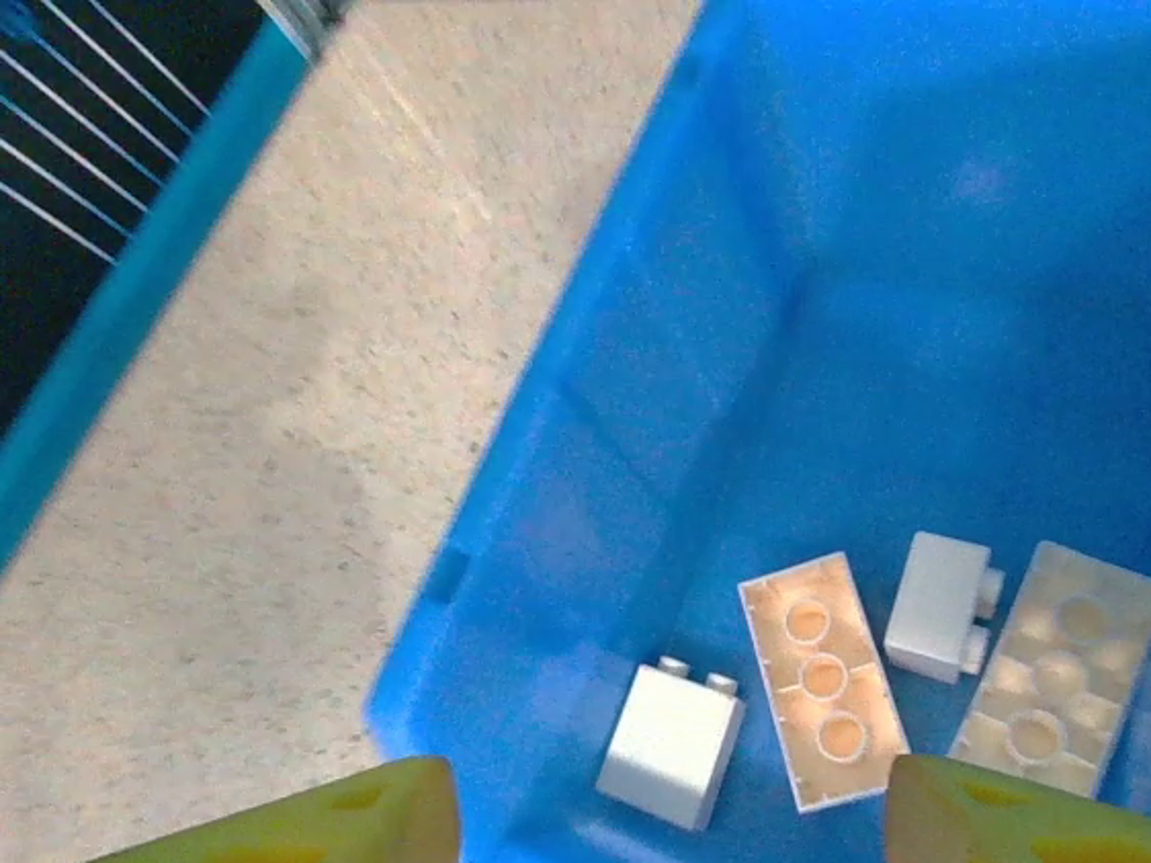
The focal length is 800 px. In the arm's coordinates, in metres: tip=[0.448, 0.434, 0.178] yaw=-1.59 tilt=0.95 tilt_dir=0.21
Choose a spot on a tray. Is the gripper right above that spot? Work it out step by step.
Tray: at (615, 474)
Spot straight below the gripper: (834, 850)
Gap right in the picture ≈ -0.036 m
Gap up in the picture ≈ 0.085 m
Picture right, in the arm's axes = (cos(yaw), sin(yaw)) = (cos(-1.59), sin(-1.59)) = (-0.019, -1.000)
Picture up, in the arm's axes = (-sin(yaw), cos(yaw)) = (1.000, -0.019)
Move = gap right · picture right + gap up · picture up = -0.036 · (-0.019, -1.000) + 0.085 · (1.000, -0.019) = (0.086, 0.034) m
Goal = tip + move = (0.448, 0.434) + (0.086, 0.034) = (0.534, 0.468) m
Length of the move = √(0.086² + 0.034²) = 0.092 m
Lined up (within 0.02 m)? 0.092 ≥ 0.02, so no
